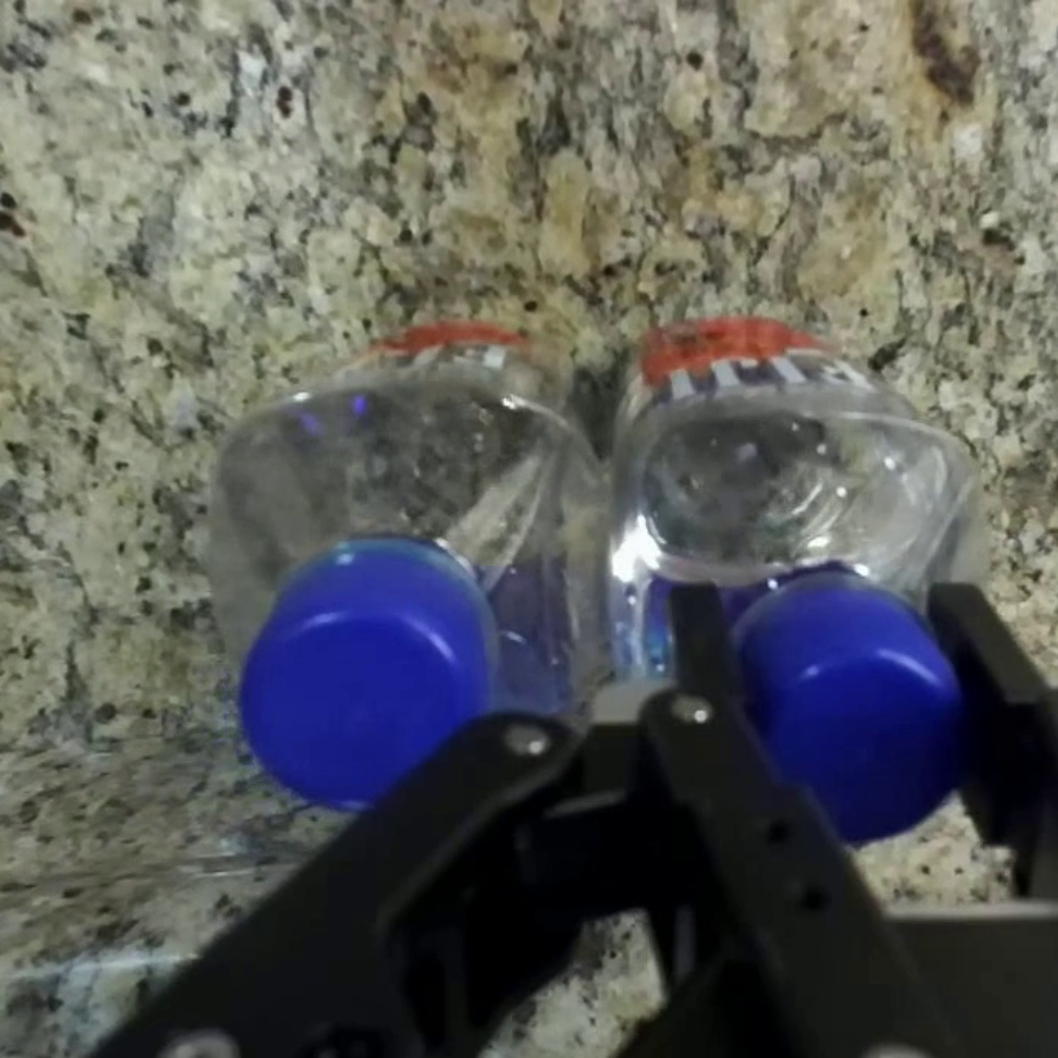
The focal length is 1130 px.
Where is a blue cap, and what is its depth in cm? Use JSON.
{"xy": [366, 674], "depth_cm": 14.2}
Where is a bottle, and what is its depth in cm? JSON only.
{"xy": [408, 482], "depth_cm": 18.2}
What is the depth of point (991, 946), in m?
0.093
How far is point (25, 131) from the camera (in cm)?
27.8
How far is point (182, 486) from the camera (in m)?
0.307
